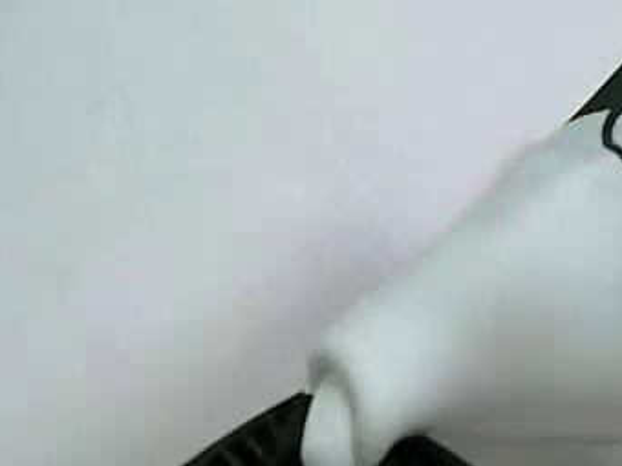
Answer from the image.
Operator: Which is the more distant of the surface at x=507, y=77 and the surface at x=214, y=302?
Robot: surface at x=507, y=77
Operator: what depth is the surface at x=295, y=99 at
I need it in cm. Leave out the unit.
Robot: 33.9
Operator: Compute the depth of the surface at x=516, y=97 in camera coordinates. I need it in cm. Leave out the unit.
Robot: 33.9
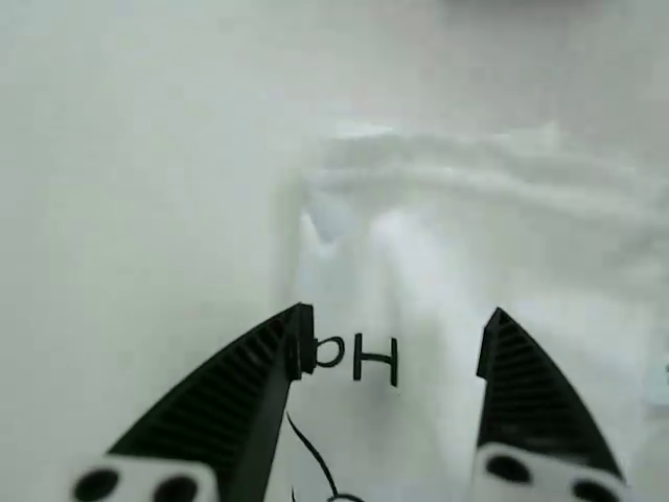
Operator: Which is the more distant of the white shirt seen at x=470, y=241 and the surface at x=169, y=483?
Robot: white shirt seen at x=470, y=241
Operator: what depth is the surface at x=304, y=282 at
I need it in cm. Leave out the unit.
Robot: 21.5
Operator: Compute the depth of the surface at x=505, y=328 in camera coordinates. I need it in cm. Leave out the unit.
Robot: 11.6
